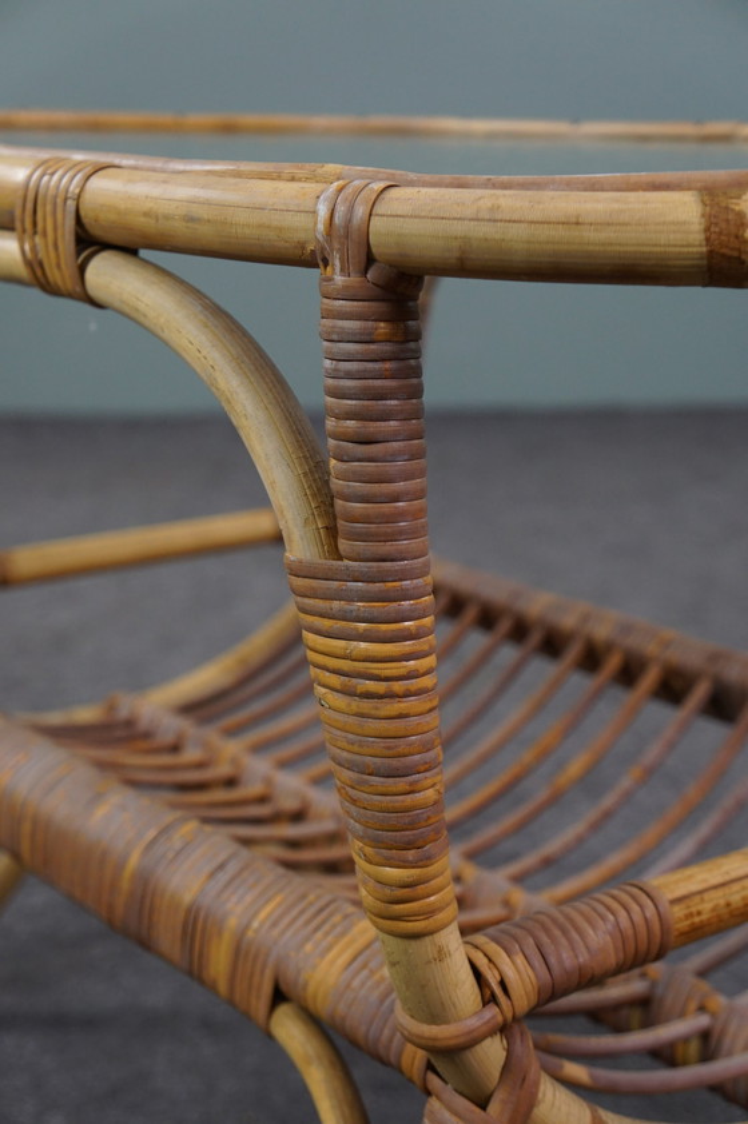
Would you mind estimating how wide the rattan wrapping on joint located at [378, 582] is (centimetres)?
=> 3.8 centimetres or so.
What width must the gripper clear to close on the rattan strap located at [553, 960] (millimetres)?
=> Around 27 millimetres across.
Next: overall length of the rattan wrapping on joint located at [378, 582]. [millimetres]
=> Roughly 213 millimetres.
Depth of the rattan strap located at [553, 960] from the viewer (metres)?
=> I'd say 0.639 metres.
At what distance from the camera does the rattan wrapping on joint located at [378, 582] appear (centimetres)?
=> I'd estimate 59.3 centimetres.
